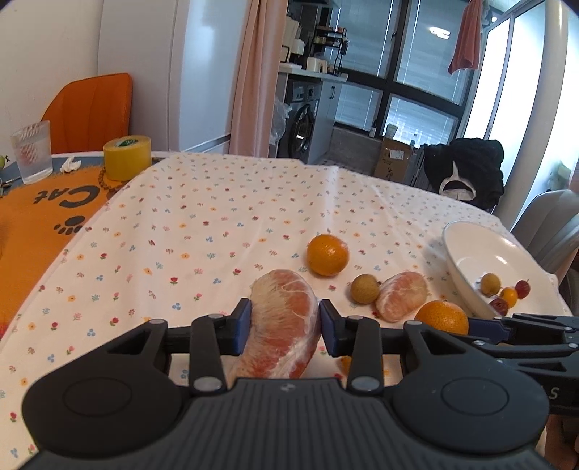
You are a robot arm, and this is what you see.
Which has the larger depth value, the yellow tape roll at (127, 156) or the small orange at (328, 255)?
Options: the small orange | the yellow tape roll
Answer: the yellow tape roll
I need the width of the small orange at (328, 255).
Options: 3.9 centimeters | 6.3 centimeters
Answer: 3.9 centimeters
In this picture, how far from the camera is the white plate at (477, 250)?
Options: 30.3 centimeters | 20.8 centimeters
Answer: 30.3 centimeters
